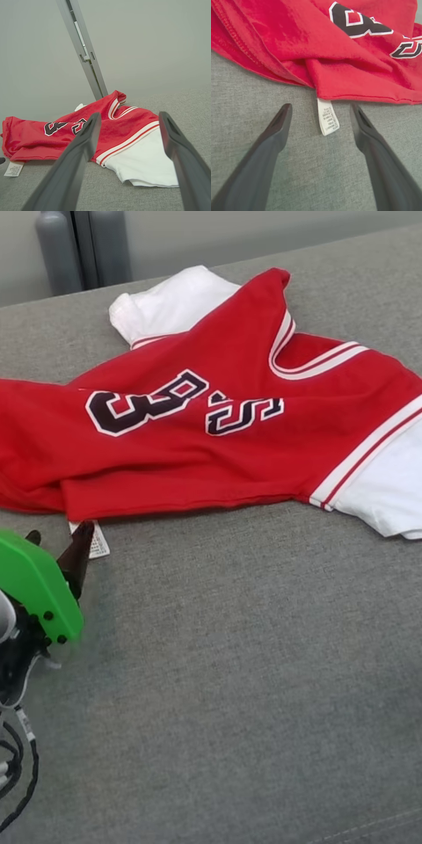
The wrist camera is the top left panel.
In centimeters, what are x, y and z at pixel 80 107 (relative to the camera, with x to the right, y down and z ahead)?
(-7.5, 0.5, 47.1)

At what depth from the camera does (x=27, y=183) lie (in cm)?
27.4

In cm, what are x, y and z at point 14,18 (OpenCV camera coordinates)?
(-39.0, -37.6, 65.6)

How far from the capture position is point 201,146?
0.219 meters

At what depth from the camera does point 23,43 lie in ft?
2.307

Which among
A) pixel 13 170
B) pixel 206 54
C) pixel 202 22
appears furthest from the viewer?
pixel 206 54

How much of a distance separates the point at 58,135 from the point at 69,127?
35 mm

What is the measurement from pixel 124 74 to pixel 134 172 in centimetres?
55.8

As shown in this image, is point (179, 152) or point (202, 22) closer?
point (179, 152)

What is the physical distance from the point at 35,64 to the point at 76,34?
0.855ft

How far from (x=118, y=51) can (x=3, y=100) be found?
70.8cm

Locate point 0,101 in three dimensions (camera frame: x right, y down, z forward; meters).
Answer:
(-0.592, -0.019, 0.888)

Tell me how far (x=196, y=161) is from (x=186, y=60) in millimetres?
684

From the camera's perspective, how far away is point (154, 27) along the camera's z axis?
1.915ft

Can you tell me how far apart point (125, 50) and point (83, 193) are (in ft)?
1.918

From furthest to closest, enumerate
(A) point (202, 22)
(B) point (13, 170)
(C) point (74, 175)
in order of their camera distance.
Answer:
(A) point (202, 22), (B) point (13, 170), (C) point (74, 175)

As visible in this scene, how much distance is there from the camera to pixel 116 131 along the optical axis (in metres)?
0.291

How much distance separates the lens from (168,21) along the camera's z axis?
563 mm

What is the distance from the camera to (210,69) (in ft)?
2.041

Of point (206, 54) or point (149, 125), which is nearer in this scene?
point (149, 125)

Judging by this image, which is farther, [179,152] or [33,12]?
[33,12]

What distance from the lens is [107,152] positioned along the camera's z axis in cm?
25.7

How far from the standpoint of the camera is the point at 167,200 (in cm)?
17.5
